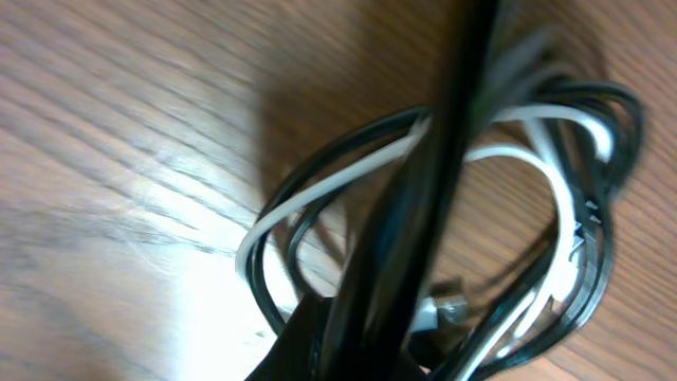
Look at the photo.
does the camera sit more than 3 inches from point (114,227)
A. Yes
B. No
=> A
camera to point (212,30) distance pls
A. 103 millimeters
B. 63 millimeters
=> A
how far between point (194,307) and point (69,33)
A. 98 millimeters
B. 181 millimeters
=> A
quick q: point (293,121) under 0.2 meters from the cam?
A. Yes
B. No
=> A
